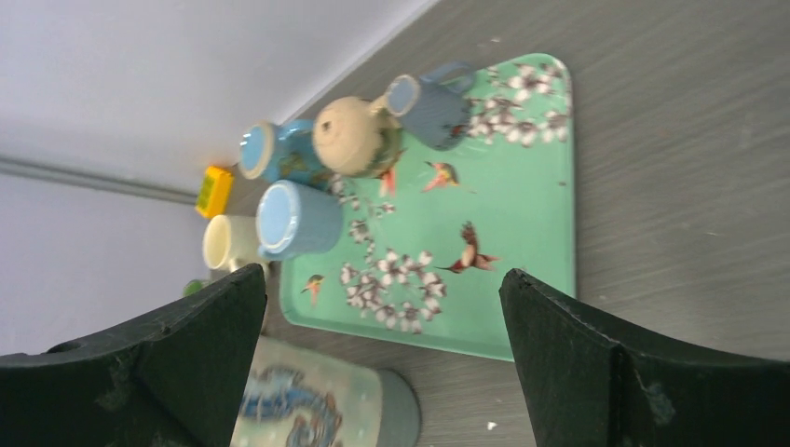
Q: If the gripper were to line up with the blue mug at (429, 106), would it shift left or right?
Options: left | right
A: right
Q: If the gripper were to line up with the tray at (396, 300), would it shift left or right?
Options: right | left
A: right
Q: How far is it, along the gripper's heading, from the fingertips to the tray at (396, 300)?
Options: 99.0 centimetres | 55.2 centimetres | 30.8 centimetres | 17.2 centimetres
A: 17.2 centimetres
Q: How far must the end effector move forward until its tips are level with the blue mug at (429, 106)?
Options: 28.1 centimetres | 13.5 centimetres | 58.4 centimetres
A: 28.1 centimetres
